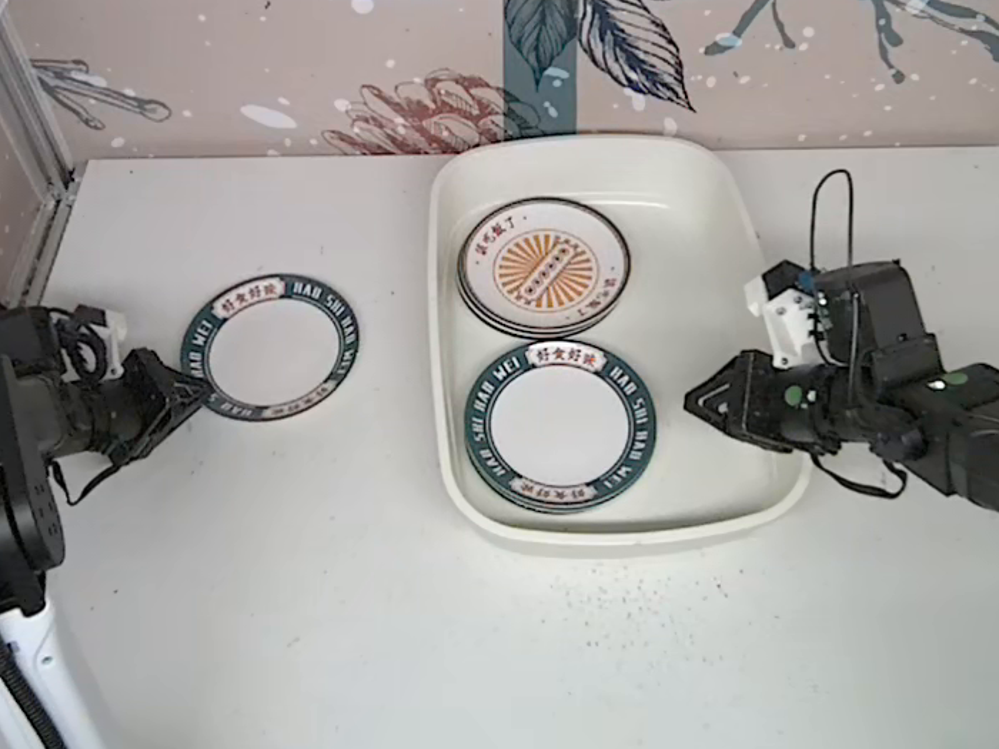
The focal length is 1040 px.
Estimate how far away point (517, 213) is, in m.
1.140
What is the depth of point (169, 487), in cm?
97.1
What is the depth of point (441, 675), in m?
0.854
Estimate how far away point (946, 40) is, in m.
1.159
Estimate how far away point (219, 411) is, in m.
1.013
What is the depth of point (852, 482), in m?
0.759
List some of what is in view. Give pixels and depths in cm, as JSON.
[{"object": "green rim plate beside bin", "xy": [564, 425], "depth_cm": 98.3}, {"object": "large orange sunburst plate", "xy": [535, 266], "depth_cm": 110.6}]
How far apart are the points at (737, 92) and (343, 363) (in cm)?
55.4
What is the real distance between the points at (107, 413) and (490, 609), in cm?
37.2
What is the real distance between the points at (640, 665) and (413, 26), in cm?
69.1
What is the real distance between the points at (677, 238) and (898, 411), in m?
0.490
